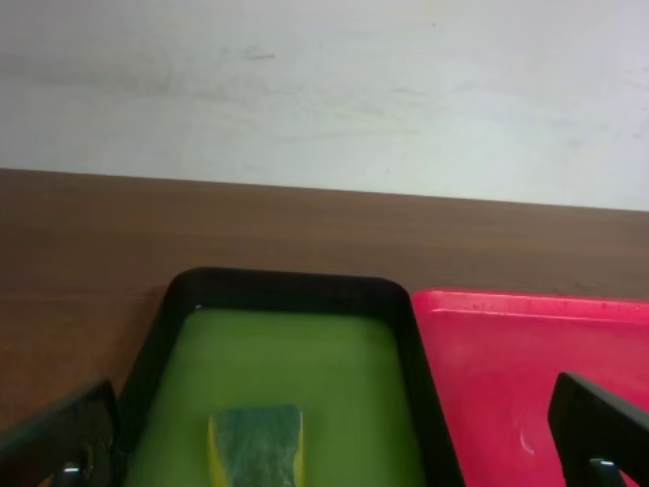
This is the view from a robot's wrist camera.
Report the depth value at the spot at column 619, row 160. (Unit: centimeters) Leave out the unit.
64
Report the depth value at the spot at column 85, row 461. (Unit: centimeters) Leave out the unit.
8
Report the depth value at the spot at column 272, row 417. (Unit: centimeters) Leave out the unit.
26
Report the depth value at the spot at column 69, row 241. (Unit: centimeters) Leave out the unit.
46
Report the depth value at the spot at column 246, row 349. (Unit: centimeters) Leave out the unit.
34
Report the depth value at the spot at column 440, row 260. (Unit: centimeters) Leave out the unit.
49
